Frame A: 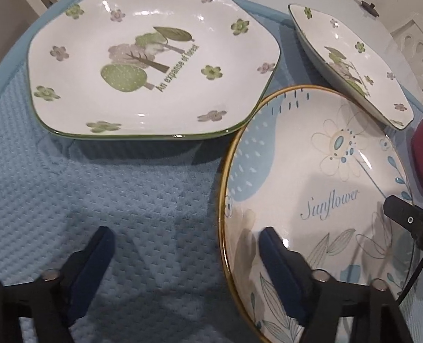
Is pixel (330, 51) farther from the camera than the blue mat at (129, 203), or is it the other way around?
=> pixel (330, 51)
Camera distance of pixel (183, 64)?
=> About 6.0 inches from the camera.
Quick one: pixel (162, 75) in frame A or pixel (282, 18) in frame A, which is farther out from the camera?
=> Pixel (282, 18) in frame A.
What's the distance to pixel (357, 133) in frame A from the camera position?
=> About 6.5 inches from the camera.
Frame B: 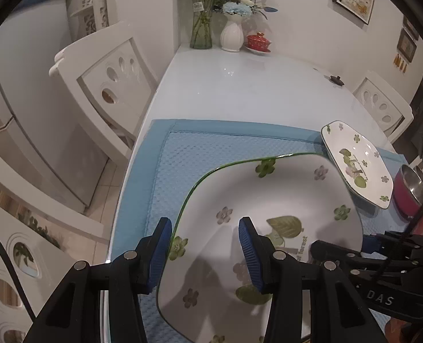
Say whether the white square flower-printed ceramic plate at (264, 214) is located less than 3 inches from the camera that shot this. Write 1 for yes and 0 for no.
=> 0
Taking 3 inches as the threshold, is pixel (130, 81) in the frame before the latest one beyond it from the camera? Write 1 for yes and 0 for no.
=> 1
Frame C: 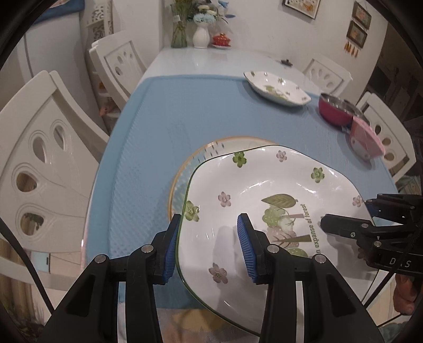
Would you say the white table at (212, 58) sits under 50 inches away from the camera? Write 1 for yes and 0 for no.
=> 1
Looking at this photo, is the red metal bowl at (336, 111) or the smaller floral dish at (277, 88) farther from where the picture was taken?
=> The smaller floral dish.
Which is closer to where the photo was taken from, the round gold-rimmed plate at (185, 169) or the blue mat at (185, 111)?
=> It's the round gold-rimmed plate.
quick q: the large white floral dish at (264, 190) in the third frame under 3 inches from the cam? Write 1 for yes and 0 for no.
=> 0
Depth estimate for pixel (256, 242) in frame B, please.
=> Roughly 3.3 inches.
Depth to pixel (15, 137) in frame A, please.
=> 4.2 inches from the camera.
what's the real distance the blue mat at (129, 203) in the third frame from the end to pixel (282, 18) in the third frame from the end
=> Looks like 10.1 inches.
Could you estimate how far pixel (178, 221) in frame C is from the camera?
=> Depth: 4.1 inches.
